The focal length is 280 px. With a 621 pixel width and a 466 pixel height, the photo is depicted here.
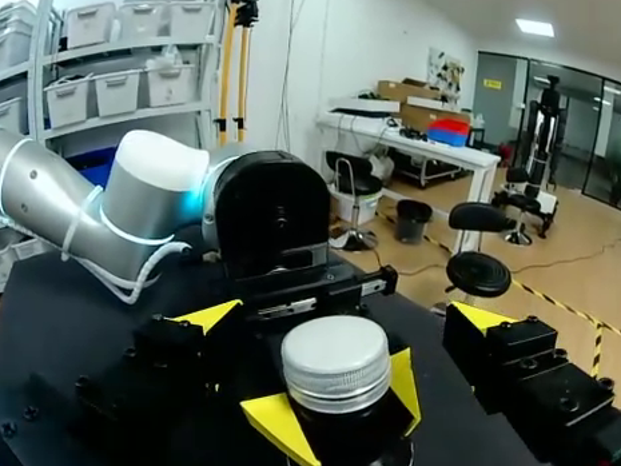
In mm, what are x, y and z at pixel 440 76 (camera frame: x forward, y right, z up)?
(3502, 1939, 2400)

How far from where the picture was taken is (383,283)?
181mm

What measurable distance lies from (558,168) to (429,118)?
3.36 m

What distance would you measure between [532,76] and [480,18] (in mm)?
1672

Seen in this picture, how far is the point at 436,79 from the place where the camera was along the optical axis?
347.7cm

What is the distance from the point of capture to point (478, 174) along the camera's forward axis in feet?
4.61

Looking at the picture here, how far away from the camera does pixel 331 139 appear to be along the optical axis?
8.420ft

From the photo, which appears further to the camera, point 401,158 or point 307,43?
point 401,158

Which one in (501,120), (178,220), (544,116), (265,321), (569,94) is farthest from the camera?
(501,120)

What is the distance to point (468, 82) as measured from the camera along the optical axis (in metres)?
4.12

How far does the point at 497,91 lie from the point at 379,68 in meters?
3.20

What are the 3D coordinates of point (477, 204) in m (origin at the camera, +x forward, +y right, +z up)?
(1.146, 0.776, 0.122)

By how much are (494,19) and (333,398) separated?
494.7cm

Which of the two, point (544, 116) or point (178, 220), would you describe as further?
point (544, 116)

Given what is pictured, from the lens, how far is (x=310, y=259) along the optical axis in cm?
18.0

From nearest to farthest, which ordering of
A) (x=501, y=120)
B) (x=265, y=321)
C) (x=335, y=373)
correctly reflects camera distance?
(x=335, y=373) → (x=265, y=321) → (x=501, y=120)

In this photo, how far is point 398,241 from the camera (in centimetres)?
202.1

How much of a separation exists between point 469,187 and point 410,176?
0.82 metres

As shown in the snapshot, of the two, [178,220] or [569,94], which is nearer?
[178,220]

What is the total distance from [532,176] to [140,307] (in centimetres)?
304.8

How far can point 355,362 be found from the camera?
0.08 metres

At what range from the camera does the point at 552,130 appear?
1.79 metres

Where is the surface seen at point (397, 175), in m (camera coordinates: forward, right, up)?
(3.251, 1.048, 0.696)
